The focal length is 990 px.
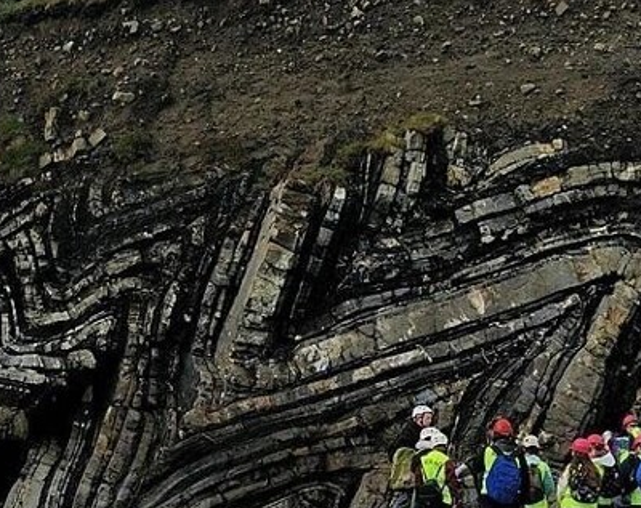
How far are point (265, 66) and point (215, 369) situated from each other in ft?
20.2

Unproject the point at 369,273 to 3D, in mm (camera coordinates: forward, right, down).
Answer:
(15470, 745, 306)

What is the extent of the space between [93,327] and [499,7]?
922cm

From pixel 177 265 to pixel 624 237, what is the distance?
698cm

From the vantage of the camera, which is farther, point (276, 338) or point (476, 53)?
point (476, 53)

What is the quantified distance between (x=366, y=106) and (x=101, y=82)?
4.97 metres

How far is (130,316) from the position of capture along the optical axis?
15724mm

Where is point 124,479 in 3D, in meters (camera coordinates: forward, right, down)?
(14.98, -3.03, 3.49)

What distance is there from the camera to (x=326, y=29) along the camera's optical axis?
1857 centimetres

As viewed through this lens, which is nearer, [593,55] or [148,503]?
[148,503]

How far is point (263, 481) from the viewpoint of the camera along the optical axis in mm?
14616

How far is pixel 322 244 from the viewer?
1557cm

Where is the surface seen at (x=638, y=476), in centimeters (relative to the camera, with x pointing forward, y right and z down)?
(1212, 383, 270)

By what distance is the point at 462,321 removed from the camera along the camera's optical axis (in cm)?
1509

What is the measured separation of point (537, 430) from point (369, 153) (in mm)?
5134

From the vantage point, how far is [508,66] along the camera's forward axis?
57.9ft

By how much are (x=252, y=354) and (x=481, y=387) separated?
11.3ft

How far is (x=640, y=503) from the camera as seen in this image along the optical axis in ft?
39.9

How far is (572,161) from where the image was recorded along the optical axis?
1621cm

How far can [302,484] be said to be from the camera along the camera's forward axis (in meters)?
14.7
